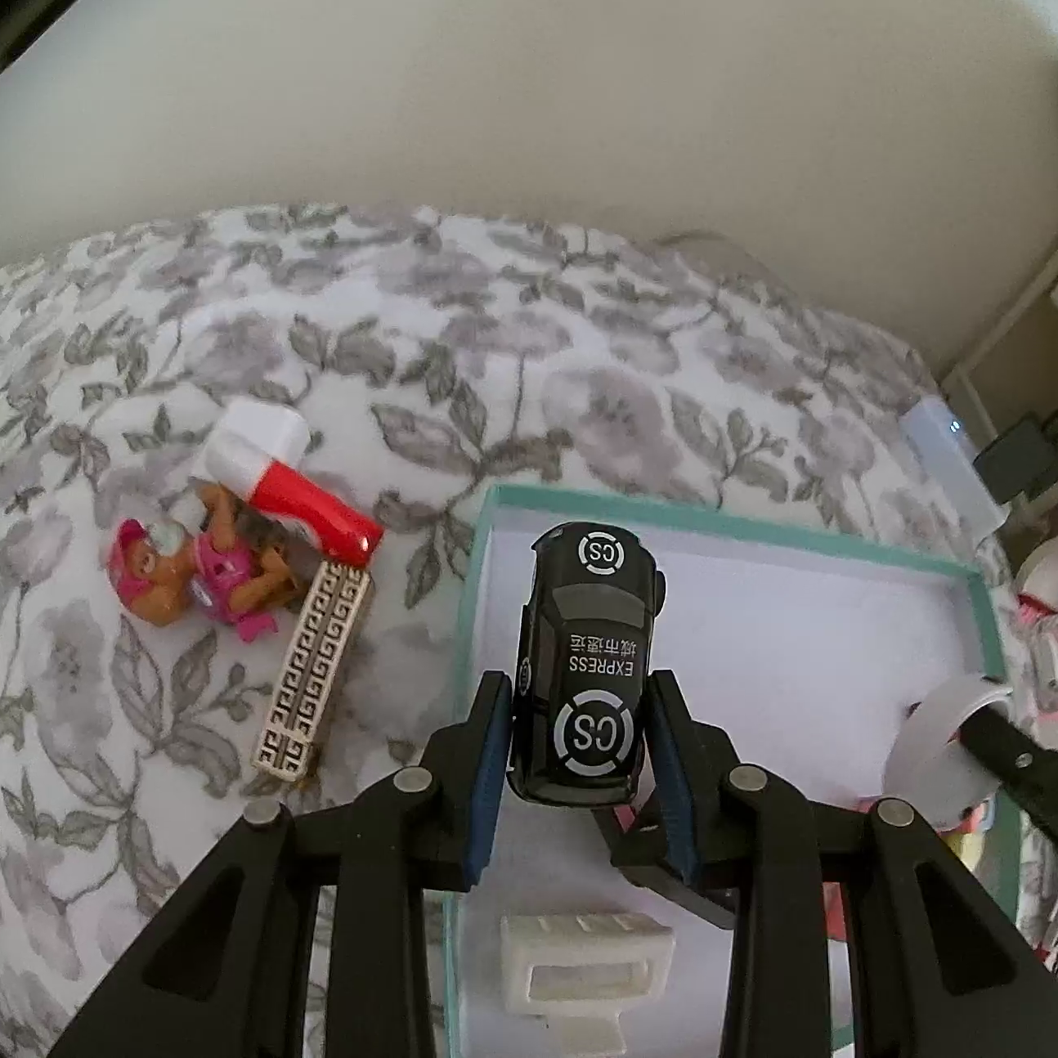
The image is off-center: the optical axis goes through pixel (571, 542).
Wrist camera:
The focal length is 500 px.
Please provide the camera-relative position of the black toy car as an (x, y, z) triple in cm, using the convention x right, y down, z forward.
Answer:
0.6, 0.7, 11.7
Give the position of the figurine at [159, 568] in the camera frame (x right, y down, z forward), in cm.
Answer:
-14.8, 0.4, 13.5
